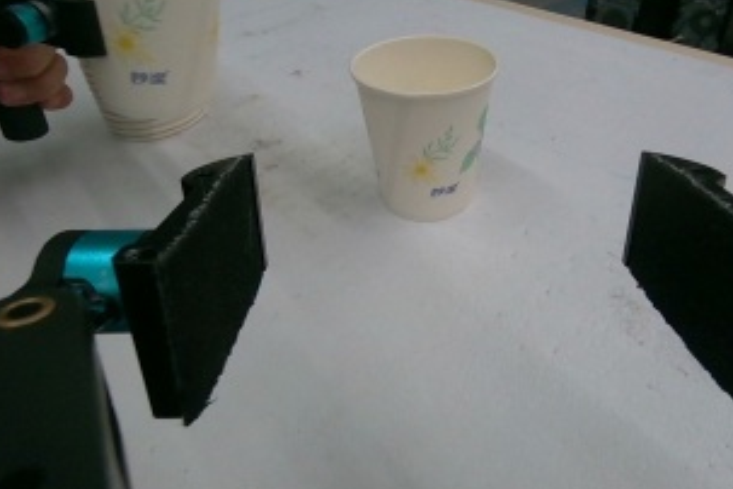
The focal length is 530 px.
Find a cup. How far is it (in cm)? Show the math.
Position in the image: (424, 76)
Edges: (423, 37), (423, 221)
Size in the image = 221 - 37 = 184 px
Physical size ≈ 9.9 cm
Depth = focal length * physical size / size in the image = 530 * 9.9 / 184 = 28.5 cm
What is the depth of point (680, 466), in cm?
18.1
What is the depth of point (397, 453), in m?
0.188
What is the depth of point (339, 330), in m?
0.233
